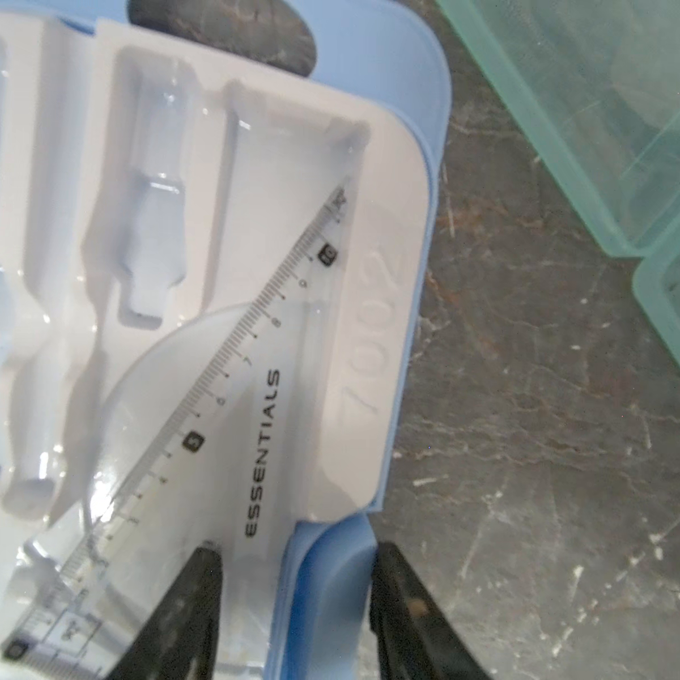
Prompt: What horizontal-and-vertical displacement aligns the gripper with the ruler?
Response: Move the gripper 2.2 in left and 0.2 in down.

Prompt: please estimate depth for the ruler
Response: About 3.3 in.

